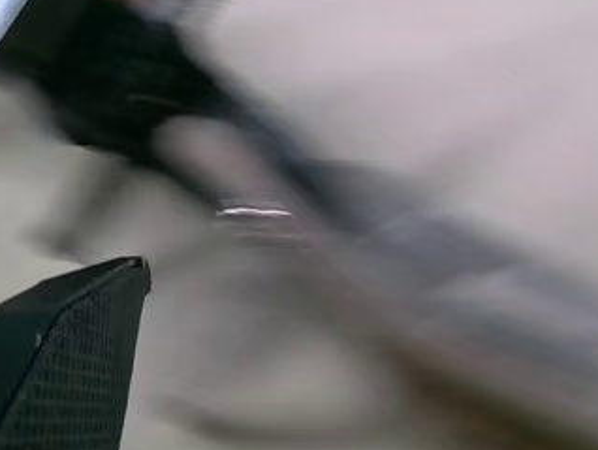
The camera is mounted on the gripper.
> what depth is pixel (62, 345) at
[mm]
approx. 76 mm
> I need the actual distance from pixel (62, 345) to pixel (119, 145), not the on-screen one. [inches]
approx. 5.9 in
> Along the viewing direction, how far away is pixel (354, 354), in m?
approx. 0.237 m
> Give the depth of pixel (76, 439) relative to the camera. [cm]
approx. 7.8 cm
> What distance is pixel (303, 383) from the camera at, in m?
approx. 0.231 m
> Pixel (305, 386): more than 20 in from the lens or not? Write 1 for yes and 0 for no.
0
